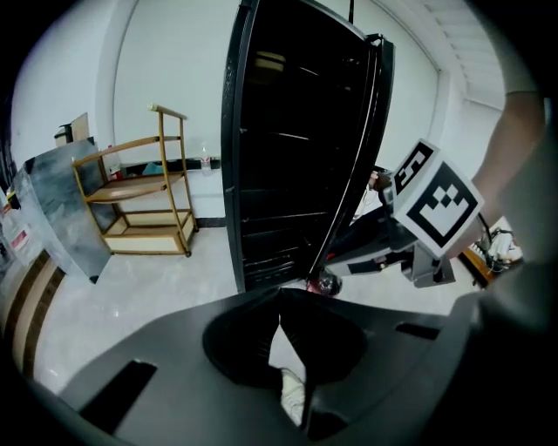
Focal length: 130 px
**I'm trying to tell which is farther from the camera, the point at (227, 209) or the point at (209, 282).
A. the point at (209, 282)
B. the point at (227, 209)**
A

**what depth is the point at (261, 278) at
A. 1.018 m
B. 0.636 m
C. 1.629 m**
B

**Which is more close to camera, the point at (166, 213) or the point at (160, 241)?
A. the point at (166, 213)
B. the point at (160, 241)**
B

**Calculate the distance from the point at (261, 278) to the point at (166, 213).
A. 0.867 m
B. 2.697 m
C. 1.529 m**
A

**Say whether the point at (174, 160) sits closer to the lens than the point at (176, 138) does.
A. No
B. Yes**
A

